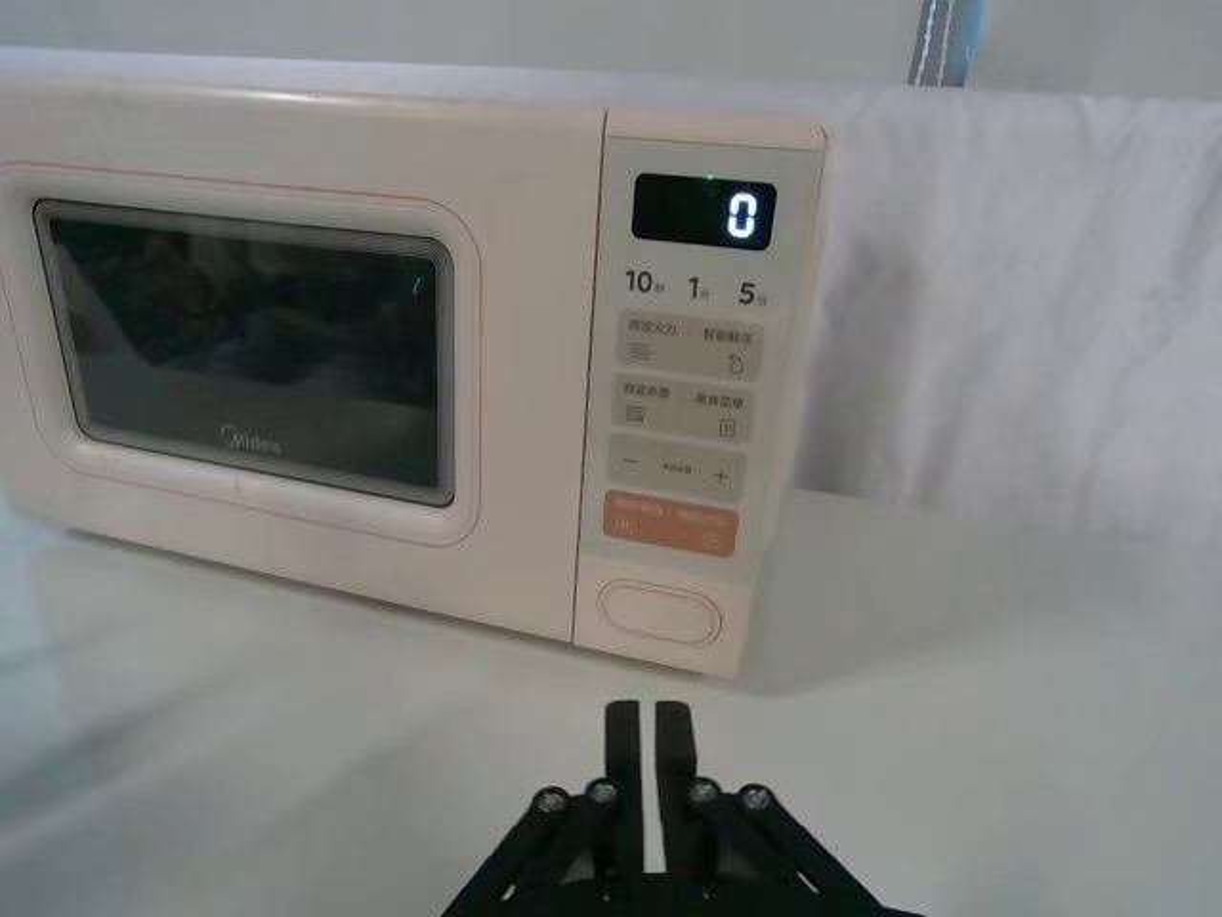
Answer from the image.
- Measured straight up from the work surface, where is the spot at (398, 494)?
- approximately 7.2 centimetres
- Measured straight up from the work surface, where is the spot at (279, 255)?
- approximately 18.1 centimetres
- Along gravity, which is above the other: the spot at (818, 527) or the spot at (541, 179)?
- the spot at (541, 179)
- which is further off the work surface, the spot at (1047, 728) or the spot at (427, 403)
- the spot at (427, 403)
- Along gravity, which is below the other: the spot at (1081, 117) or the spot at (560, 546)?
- the spot at (560, 546)
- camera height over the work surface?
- approximately 24.0 centimetres
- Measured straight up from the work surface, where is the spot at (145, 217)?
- approximately 19.1 centimetres
